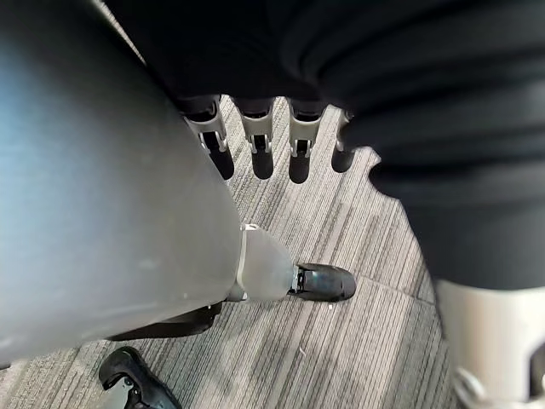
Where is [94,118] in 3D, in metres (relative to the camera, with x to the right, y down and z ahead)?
(-0.052, -0.026, 0.072)

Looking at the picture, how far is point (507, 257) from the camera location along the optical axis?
0.055 m

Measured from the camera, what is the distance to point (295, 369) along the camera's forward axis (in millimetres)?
461

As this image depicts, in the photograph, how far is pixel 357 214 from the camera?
0.508 metres

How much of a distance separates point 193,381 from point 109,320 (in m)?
0.471

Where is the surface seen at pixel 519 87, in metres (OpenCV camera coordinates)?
(0.042, -0.022, 0.044)

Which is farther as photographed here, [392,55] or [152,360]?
[152,360]

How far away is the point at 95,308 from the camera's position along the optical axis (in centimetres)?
8.5

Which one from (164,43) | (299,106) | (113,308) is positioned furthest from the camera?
(299,106)

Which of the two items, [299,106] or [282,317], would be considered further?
[282,317]

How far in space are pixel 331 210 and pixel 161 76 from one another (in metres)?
0.453

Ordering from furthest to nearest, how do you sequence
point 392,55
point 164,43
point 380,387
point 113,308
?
point 380,387 > point 113,308 > point 164,43 > point 392,55

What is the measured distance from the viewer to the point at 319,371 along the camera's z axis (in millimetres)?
456

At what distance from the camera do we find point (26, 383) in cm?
48.0

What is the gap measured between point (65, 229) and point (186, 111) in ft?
0.227

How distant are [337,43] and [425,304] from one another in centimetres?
51.0

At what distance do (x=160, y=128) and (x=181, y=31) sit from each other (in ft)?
0.129

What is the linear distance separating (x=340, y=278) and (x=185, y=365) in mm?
327

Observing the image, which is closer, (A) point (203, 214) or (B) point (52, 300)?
(B) point (52, 300)

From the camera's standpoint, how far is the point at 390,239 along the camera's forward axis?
48.9 cm

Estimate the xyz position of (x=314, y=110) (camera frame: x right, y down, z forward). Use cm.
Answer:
(1.8, -5.2, 13.1)

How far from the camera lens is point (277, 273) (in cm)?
32.6

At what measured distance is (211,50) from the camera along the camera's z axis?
0.069 meters
